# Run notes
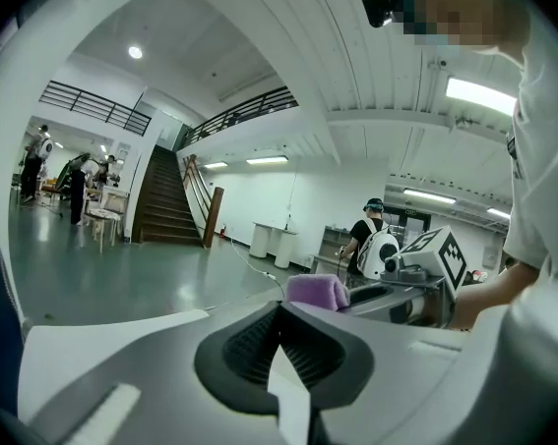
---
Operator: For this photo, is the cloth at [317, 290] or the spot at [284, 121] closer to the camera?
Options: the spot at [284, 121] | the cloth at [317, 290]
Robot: the cloth at [317, 290]
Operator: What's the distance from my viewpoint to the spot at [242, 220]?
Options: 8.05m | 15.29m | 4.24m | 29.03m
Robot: 4.24m
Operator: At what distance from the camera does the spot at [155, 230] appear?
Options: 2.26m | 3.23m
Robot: 2.26m
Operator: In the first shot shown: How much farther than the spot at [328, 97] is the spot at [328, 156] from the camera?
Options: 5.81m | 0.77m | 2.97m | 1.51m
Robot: 1.51m
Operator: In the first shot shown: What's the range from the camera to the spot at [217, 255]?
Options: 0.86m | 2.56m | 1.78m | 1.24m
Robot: 2.56m
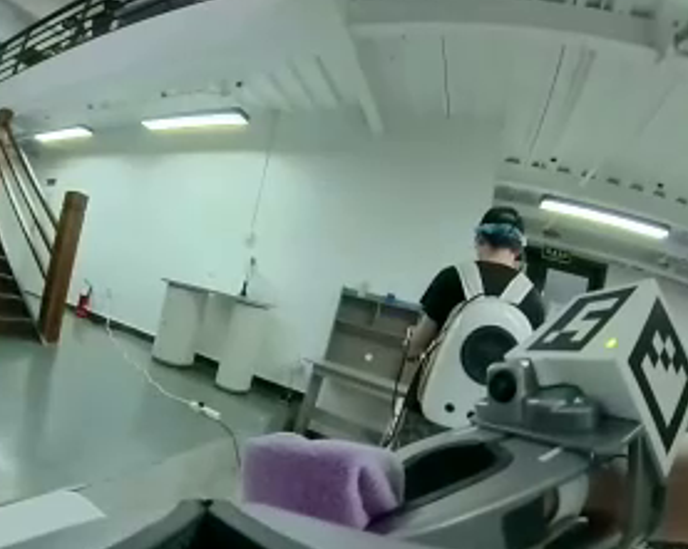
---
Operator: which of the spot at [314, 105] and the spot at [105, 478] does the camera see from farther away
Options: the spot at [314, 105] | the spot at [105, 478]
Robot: the spot at [314, 105]
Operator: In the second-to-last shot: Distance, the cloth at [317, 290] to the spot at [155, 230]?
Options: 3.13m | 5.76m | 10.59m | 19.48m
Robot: 3.13m
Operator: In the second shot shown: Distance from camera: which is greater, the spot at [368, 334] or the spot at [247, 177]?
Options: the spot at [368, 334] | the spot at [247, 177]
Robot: the spot at [247, 177]
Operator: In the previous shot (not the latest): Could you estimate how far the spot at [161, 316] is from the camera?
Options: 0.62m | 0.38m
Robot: 0.38m
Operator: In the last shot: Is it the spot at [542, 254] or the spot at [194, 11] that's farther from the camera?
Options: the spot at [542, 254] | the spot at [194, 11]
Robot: the spot at [542, 254]
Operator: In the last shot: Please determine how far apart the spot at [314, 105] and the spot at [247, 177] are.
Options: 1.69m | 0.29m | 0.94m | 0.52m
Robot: 0.94m
